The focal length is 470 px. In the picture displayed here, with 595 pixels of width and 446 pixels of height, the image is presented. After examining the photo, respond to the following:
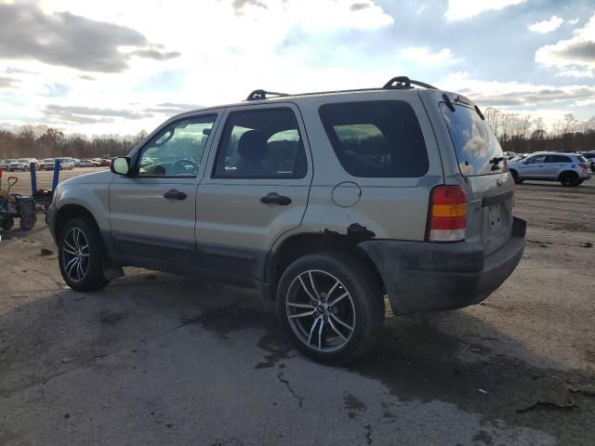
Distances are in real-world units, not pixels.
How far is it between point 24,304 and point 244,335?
8.19 ft

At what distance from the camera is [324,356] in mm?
3459

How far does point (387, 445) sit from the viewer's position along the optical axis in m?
2.51

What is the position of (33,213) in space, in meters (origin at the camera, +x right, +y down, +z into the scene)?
(-5.49, -0.20, 9.66)

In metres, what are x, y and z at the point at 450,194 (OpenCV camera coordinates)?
(0.98, -0.18, 2.98)

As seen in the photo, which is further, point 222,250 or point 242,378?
point 222,250

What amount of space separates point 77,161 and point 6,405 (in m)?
82.1

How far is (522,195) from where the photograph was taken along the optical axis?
1762 cm

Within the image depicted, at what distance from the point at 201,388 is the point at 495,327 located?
2623mm

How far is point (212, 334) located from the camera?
4.09 meters

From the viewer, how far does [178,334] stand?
4.07 metres

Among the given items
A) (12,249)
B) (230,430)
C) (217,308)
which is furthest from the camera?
(12,249)

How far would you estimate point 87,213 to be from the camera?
17.0ft

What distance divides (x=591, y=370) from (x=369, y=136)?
7.53ft

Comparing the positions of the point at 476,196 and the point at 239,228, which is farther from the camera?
the point at 239,228

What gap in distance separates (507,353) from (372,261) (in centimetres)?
136

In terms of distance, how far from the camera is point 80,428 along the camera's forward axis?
106 inches

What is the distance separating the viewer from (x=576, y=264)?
20.9ft

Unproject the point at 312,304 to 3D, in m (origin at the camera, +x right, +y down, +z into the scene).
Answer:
(0.12, 0.62, 3.57)

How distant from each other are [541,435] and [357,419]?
1.01m

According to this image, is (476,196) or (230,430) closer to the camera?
(230,430)

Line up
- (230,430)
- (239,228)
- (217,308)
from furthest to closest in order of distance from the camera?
(217,308) > (239,228) > (230,430)

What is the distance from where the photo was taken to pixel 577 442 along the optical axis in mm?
2492
